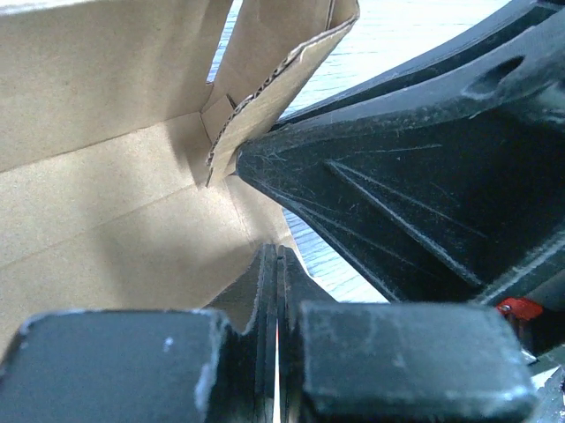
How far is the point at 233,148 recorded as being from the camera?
11.6 cm

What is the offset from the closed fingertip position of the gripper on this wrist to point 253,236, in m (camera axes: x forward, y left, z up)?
(0.000, 0.009, 0.008)

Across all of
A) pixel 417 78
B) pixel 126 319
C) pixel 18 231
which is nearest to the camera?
pixel 126 319

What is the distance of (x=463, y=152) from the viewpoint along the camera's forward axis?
7.1cm

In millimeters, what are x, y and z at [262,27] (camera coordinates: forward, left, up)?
(93, 6, 50)

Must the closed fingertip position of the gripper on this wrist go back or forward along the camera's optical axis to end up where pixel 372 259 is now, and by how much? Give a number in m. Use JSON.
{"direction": "back", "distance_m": 0.049}

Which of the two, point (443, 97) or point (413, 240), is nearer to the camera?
point (443, 97)

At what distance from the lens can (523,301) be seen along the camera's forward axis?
0.076m

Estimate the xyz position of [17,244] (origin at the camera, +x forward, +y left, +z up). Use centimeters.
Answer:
(10.9, 8.5, -1.0)

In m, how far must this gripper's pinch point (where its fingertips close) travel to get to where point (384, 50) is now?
0.137

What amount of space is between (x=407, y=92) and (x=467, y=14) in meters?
0.224

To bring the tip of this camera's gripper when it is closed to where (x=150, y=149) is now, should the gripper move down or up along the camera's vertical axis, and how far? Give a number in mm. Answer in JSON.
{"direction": "up", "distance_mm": 42}

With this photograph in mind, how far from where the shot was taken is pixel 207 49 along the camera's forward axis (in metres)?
0.100

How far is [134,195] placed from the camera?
12.7cm

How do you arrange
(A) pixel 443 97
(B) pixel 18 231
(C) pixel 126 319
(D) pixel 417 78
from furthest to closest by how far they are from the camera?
1. (B) pixel 18 231
2. (D) pixel 417 78
3. (A) pixel 443 97
4. (C) pixel 126 319

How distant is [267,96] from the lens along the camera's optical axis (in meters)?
0.090

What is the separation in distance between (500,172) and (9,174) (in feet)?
0.451

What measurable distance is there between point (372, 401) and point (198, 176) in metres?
0.121

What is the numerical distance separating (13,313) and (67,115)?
65mm

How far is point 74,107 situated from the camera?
0.095 metres

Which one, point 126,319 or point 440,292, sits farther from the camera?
point 440,292

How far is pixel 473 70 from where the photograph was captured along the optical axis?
64 millimetres

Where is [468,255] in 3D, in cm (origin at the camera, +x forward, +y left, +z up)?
(8.0, -4.3, -1.0)

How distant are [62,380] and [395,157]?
0.073 m

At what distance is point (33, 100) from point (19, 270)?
57 millimetres

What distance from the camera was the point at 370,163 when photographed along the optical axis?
8.6 cm
